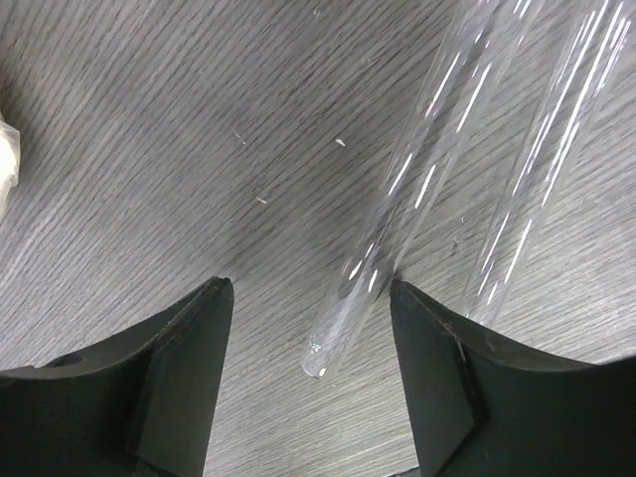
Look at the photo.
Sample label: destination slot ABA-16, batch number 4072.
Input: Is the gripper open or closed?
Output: Open
Input: Say the depth of the surface at <39, 85>. Spell it out.
Output: Twelve centimetres.
Input: Report the depth value at the tubes @ <417, 179>. Spell it out.
Output: Thirteen centimetres.
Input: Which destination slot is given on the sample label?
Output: ABA-16
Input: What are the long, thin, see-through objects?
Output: Clear tubes
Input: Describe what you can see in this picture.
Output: Two black gripper fingers are held apart over a grey surface with fine streaks, where two clear tubes lie at a slant and part of a whitish object shows at the left edge.
Input: distance camera the surface at <81, 48>
Spell it out.
Output: Eleven centimetres.
